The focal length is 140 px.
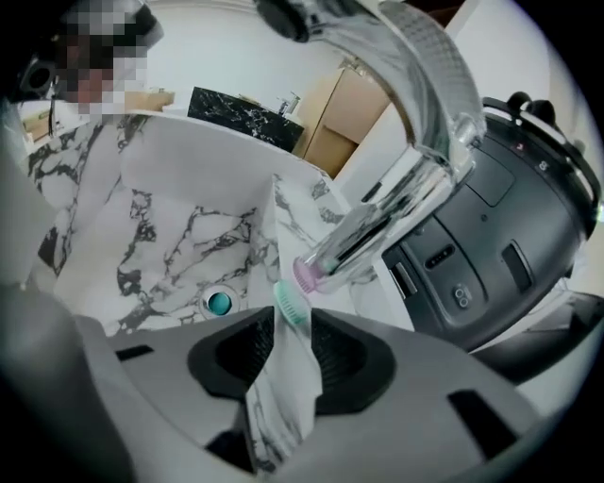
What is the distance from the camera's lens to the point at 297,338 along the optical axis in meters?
0.098

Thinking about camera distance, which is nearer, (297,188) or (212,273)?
(212,273)

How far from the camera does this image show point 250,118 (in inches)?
18.27

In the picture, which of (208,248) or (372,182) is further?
(372,182)

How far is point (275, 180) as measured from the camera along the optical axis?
9.00 inches

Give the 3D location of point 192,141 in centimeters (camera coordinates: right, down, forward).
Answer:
(-16.6, -16.3, 17.2)

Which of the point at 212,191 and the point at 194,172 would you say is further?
the point at 212,191

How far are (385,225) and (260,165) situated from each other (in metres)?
0.229

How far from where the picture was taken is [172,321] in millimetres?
136

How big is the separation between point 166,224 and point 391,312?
34.1 cm

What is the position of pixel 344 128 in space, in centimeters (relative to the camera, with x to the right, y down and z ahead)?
(19.9, -44.4, 45.6)

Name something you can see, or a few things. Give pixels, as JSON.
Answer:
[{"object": "faucet", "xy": [415, 113]}]

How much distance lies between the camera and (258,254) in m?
0.202

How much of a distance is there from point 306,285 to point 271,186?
176 millimetres

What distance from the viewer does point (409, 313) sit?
0.303 meters

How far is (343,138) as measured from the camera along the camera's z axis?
1.642ft

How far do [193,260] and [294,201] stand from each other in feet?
0.615

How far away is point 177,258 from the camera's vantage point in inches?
7.36
